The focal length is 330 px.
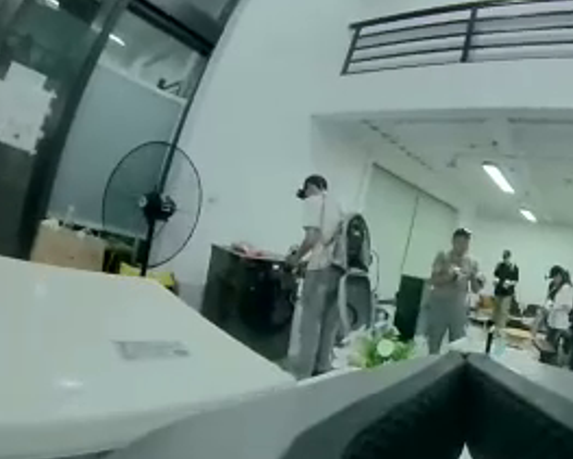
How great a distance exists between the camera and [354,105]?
308.8 cm

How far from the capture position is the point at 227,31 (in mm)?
2937

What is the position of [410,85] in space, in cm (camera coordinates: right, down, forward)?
(100.2, -128.5, 260.9)

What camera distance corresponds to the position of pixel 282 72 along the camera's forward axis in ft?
10.616

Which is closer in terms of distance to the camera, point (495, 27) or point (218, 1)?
point (495, 27)

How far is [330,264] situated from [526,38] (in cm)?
249.0

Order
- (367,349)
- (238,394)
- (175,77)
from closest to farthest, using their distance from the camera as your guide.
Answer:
(238,394), (367,349), (175,77)

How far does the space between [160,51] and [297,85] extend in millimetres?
1333

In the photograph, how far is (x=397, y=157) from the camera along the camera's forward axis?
4.487 m

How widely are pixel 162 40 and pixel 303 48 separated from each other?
137.8 centimetres

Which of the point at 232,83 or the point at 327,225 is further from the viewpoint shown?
the point at 232,83

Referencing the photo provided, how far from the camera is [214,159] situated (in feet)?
9.927

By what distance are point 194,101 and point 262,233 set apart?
53.21 inches

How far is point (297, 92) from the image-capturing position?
11.101 feet

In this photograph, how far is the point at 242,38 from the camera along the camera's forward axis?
292.5cm

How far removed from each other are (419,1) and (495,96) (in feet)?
6.373

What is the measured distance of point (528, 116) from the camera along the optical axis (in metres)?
1.873

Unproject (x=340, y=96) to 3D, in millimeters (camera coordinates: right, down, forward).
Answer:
(479, -1355, 3255)

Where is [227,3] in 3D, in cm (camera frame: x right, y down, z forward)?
(-75.3, -214.4, 306.1)

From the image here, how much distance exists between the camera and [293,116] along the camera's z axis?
3404 mm

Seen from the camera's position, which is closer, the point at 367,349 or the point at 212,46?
the point at 367,349

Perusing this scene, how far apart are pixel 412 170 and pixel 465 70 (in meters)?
2.668

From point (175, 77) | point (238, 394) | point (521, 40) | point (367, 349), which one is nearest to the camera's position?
point (238, 394)
